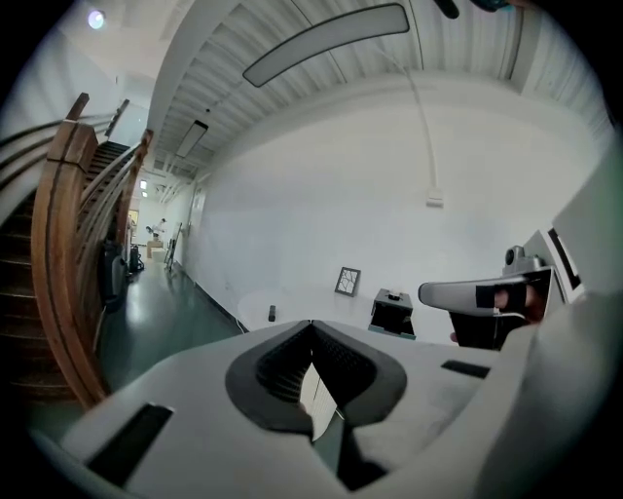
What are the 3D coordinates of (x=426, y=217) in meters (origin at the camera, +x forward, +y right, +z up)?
(0.632, 0.592, 0.162)

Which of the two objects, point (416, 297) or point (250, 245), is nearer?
point (416, 297)

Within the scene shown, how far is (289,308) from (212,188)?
8.284 feet

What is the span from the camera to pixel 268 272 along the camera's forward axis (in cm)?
119.7

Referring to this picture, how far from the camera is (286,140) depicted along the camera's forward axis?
4.027ft

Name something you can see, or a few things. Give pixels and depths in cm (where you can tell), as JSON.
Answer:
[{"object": "box", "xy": [393, 310], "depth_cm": 49.0}, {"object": "wooden staircase", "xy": [69, 262]}]

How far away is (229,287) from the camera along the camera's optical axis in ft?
5.082

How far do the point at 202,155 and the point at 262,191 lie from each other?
2.464m

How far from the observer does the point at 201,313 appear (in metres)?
1.586

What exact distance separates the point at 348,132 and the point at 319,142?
236 millimetres

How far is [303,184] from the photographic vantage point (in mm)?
1069

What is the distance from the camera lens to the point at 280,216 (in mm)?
1164

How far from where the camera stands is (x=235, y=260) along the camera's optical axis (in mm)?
1494

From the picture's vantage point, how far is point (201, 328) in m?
1.308

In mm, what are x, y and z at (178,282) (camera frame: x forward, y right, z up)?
(2291, -2589, -641)

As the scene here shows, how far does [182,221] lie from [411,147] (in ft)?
15.183

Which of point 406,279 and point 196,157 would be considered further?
point 196,157

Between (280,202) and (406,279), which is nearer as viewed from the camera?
(406,279)
